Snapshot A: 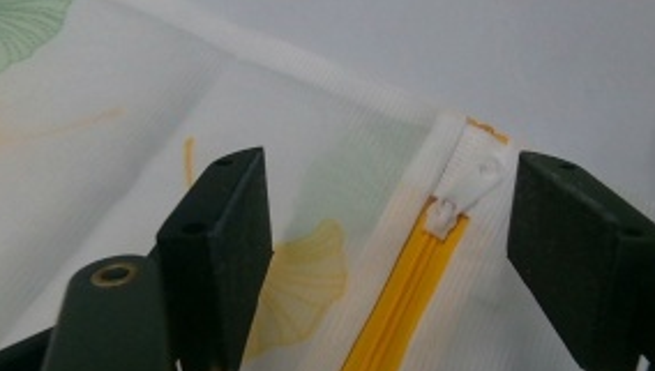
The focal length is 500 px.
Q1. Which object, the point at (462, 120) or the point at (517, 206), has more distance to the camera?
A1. The point at (462, 120).

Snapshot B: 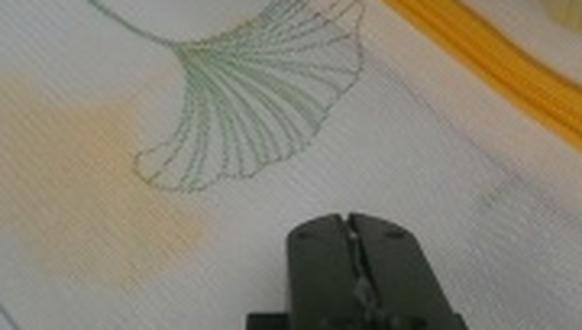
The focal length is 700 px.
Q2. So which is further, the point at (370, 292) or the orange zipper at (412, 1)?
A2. The orange zipper at (412, 1).

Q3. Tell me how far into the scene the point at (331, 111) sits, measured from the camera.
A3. ~128 millimeters.

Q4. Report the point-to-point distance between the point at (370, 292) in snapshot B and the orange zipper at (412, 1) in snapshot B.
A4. ~72 millimeters.

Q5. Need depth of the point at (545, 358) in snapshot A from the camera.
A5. ~113 millimeters.

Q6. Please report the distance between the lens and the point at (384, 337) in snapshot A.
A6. ~113 millimeters.

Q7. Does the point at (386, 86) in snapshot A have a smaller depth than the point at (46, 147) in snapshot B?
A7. No.

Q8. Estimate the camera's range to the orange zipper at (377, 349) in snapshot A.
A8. ~112 millimeters.

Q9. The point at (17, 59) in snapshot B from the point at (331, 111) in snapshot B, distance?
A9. ~63 millimeters.

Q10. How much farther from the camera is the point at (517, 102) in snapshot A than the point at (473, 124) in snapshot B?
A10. 29 millimeters.

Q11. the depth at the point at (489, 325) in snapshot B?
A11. ~107 millimeters.

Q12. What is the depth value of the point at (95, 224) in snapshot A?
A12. ~123 millimeters.

